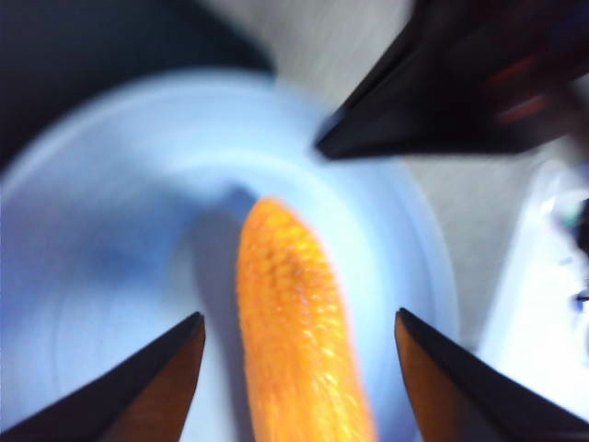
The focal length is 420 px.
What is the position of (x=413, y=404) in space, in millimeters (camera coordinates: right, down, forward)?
(29, 47, 107)

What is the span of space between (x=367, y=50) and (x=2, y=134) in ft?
0.798

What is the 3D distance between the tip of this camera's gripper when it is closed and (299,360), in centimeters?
4.9

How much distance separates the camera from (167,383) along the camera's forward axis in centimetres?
9.5

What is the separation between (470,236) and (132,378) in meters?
0.300

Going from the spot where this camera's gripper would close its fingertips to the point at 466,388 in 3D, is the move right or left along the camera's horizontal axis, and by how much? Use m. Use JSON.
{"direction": "right", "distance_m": 0.030}

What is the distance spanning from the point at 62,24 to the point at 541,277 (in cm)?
38.7

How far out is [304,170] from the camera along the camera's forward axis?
0.275m

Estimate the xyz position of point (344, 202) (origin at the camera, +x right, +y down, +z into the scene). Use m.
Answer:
(0.029, -0.013, 0.284)

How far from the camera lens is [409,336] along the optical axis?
10.5 cm

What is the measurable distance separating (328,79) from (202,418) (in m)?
0.231

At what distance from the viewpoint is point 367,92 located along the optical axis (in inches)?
6.97

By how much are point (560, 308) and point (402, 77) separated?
300 millimetres

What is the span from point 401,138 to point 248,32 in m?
0.155

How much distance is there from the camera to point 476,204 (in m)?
0.339

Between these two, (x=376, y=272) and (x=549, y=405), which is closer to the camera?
(x=549, y=405)

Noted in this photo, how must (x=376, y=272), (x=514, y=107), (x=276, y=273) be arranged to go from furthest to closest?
1. (x=376, y=272)
2. (x=276, y=273)
3. (x=514, y=107)

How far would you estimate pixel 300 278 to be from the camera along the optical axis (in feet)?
0.579

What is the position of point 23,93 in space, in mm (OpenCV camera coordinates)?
(-143, -66, 215)

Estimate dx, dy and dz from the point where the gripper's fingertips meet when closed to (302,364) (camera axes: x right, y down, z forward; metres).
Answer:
(-0.001, 0.026, 0.041)

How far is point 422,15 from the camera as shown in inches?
5.50

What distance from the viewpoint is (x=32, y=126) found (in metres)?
0.212

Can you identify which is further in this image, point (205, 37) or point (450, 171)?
point (450, 171)

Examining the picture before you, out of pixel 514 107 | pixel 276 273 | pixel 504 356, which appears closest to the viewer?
pixel 514 107

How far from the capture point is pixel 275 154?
10.50 inches

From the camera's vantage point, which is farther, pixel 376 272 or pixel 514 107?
pixel 376 272

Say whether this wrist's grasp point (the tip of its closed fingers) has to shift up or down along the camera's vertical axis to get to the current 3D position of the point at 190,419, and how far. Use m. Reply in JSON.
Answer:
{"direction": "down", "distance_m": 0.074}
